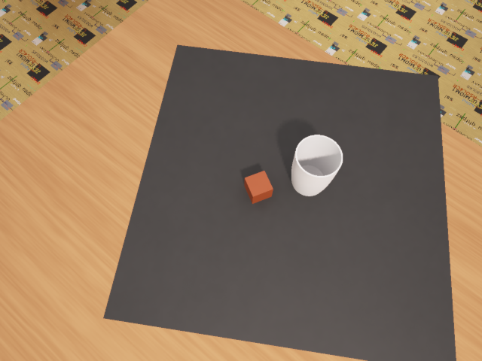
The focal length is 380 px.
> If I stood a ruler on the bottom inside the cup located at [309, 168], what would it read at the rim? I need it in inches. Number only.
2.7
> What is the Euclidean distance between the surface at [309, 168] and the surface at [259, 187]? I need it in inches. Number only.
3.1
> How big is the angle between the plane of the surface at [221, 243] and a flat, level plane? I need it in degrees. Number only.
0
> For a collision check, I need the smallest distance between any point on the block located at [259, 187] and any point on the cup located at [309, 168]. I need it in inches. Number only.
1.1
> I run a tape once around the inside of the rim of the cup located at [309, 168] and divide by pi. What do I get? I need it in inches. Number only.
1.9
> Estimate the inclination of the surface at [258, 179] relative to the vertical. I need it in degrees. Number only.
90
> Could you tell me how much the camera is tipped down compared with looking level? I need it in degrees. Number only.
67
